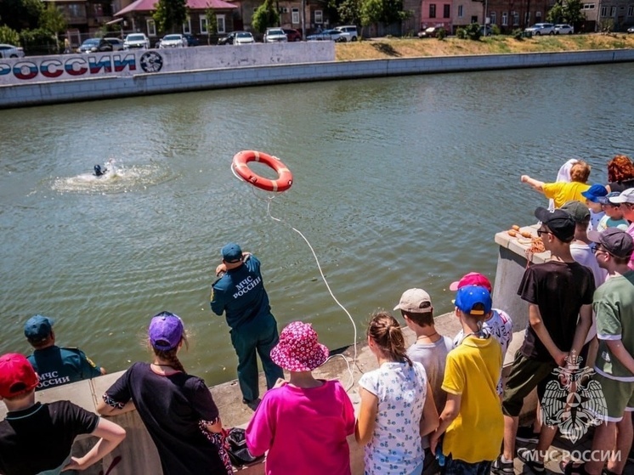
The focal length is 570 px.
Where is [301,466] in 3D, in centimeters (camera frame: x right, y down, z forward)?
(-9, 126, 311)

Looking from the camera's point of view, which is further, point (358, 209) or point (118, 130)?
point (118, 130)

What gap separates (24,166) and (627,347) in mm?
19069

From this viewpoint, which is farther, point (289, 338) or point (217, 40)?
point (217, 40)

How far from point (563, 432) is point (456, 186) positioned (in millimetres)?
11079

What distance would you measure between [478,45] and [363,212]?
40.2 metres

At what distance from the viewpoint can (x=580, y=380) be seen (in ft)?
12.9

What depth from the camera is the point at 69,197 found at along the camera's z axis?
49.4ft

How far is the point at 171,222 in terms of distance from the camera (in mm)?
12672

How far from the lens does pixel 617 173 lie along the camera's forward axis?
5.70 meters

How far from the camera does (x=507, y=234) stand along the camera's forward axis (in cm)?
549

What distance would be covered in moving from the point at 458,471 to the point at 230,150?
1746 cm

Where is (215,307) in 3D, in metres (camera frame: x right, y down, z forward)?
(-0.94, 0.64, 5.21)

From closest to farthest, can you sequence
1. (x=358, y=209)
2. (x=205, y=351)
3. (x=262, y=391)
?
(x=262, y=391) < (x=205, y=351) < (x=358, y=209)

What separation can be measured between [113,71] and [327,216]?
2593cm

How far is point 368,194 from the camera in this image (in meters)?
14.3

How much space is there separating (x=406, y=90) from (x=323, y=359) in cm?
3269

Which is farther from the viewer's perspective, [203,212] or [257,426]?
[203,212]

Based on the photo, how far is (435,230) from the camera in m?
11.8

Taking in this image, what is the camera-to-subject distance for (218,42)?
48969 millimetres

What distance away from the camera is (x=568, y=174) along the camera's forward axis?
6227 mm

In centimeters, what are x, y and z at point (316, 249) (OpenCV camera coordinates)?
(-1, 23, 1087)

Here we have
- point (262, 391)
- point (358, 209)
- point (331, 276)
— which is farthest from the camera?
point (358, 209)
